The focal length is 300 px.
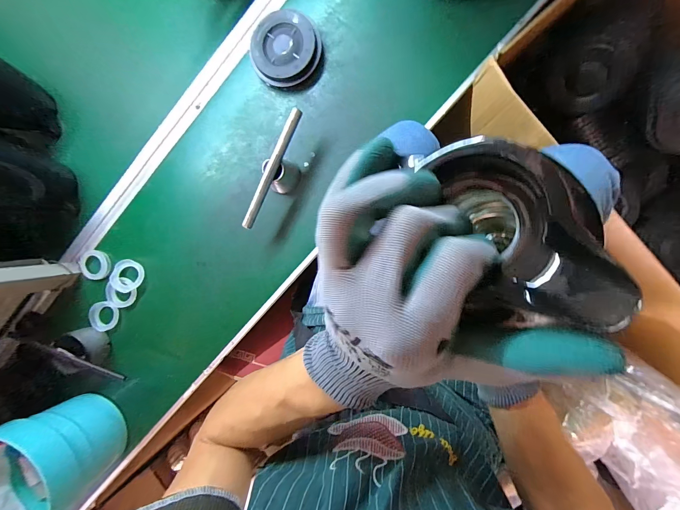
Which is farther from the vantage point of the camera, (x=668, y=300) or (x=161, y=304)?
(x=161, y=304)

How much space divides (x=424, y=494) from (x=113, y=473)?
0.689 m

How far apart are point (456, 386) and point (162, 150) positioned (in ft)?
2.136

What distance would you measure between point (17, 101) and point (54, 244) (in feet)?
0.907

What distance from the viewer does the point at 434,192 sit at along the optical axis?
144 millimetres

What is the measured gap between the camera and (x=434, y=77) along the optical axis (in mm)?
522

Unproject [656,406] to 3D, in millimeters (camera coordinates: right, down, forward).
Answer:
(460, 220, 440)

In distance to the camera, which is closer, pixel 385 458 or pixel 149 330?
pixel 385 458

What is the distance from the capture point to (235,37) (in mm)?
551

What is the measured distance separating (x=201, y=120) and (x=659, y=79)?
0.761 m

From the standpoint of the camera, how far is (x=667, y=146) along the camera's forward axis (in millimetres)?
508

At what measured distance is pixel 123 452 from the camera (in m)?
0.622

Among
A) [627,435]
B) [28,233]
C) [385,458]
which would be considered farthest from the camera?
[28,233]

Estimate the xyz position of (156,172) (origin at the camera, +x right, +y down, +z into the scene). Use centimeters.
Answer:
(-34.3, -15.4, 56.7)

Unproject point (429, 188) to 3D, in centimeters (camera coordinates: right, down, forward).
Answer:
(4.2, -3.1, 14.1)

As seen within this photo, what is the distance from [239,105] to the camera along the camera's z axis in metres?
0.547

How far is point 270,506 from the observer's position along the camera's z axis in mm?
211

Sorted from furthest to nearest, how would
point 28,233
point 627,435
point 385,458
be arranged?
point 28,233 > point 627,435 > point 385,458

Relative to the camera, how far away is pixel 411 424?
0.327 meters

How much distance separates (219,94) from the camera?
22.17 inches

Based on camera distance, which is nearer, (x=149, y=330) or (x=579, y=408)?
(x=579, y=408)

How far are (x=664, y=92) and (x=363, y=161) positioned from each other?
0.630m

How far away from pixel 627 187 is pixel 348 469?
70.6 centimetres
